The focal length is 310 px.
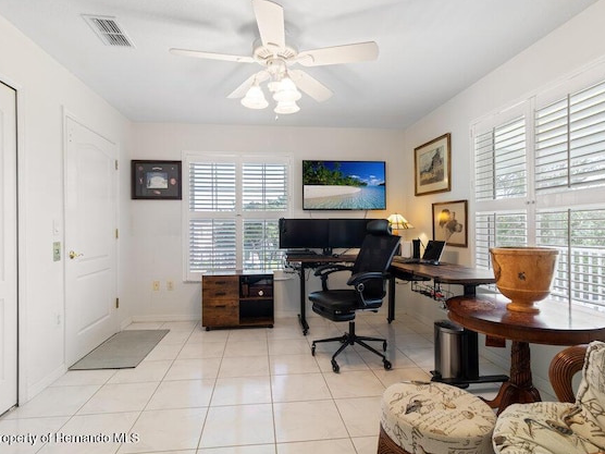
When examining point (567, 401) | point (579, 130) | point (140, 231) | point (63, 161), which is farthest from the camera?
point (140, 231)

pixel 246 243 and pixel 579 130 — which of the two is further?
pixel 246 243

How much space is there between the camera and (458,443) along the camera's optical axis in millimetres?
1139

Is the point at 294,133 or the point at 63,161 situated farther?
the point at 294,133

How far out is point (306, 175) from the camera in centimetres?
390

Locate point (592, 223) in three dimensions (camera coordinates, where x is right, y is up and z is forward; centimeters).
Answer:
(170, 2, 185)

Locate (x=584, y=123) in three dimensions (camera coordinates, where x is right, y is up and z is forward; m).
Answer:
(1.68, 0.62, 1.88)

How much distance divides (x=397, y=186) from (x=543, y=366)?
248 cm

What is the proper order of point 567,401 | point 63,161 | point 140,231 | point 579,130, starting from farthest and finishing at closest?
point 140,231
point 63,161
point 579,130
point 567,401

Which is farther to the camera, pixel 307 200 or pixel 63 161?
pixel 307 200

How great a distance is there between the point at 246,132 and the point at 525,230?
308 centimetres

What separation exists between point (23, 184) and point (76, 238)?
74 cm

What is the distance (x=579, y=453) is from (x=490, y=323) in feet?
1.72

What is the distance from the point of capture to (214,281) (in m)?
3.43

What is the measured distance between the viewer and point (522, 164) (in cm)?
234

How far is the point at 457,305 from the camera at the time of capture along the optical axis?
1.77m

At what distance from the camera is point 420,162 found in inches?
147

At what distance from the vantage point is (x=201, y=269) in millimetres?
3800

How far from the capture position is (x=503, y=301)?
189cm

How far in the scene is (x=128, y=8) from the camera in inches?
69.0

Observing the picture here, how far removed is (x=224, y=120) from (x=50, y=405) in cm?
307

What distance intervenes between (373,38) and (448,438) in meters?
2.27

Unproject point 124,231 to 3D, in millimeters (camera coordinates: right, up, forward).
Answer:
(-2083, -51, 3521)
